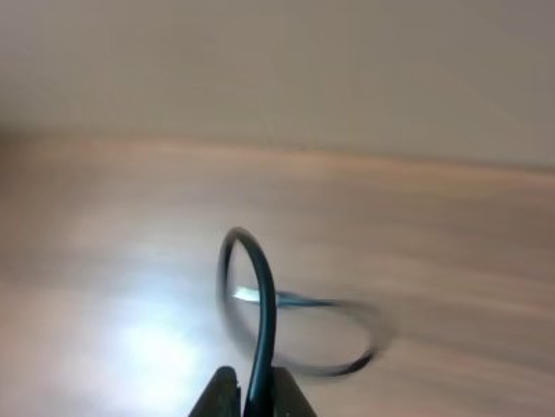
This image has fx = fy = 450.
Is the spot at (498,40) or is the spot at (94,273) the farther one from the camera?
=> the spot at (94,273)
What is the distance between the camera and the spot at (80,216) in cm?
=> 66.9 centimeters
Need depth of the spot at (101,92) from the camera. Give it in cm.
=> 66.9 centimeters
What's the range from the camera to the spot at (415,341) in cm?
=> 47.4 centimeters
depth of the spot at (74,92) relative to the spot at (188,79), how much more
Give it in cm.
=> 10.5 centimeters
